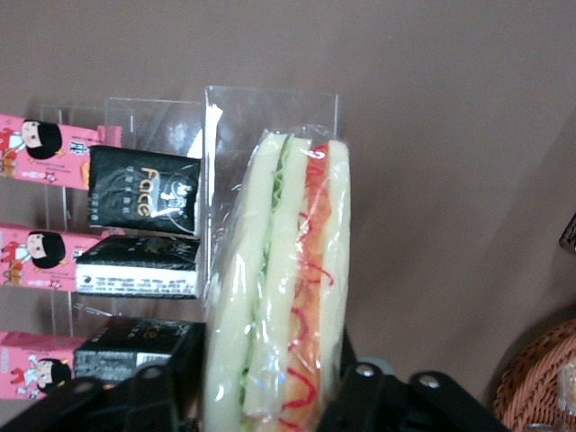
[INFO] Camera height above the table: 35 cm
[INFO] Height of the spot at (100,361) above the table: 15 cm
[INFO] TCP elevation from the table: 21 cm
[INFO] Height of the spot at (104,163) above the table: 12 cm
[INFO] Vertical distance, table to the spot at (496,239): 0 cm
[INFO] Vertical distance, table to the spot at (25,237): 7 cm
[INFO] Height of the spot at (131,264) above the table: 14 cm
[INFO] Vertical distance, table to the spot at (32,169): 7 cm
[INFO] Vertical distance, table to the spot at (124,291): 14 cm
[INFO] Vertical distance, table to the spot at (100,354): 15 cm
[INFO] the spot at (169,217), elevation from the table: 12 cm
